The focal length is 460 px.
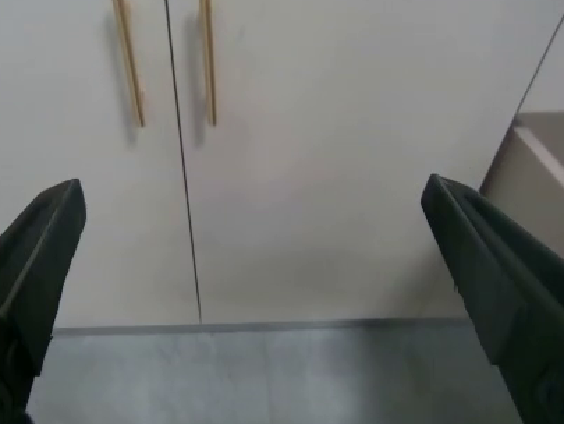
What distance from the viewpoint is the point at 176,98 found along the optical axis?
0.50m

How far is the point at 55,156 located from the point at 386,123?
407 millimetres

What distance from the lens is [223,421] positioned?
776 millimetres

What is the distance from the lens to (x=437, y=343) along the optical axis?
920 millimetres

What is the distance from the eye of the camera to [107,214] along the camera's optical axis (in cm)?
60.5

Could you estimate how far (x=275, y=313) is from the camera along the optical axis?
81.7 centimetres

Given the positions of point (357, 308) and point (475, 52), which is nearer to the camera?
point (475, 52)

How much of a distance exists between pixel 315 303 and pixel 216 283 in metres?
0.18

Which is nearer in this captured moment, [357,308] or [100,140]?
[100,140]

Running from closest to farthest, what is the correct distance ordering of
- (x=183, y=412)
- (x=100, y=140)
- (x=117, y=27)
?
(x=117, y=27)
(x=100, y=140)
(x=183, y=412)

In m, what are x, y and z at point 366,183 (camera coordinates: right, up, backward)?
(0.108, 0.037, -0.612)

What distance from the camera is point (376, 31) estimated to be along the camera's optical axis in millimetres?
477

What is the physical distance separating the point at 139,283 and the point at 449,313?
0.55m

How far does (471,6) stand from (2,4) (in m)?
0.46

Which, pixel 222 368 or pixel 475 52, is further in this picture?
pixel 222 368

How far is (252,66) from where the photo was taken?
488 millimetres

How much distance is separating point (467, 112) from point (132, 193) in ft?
1.39

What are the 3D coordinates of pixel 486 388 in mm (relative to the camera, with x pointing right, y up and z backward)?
(370, -323, -877)

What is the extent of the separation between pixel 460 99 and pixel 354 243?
0.25 meters

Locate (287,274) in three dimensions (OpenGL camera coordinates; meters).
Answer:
(0.006, -0.099, -0.729)

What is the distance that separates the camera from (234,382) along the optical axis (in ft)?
2.69

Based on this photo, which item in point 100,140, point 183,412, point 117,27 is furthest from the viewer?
point 183,412

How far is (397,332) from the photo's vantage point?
0.93 meters
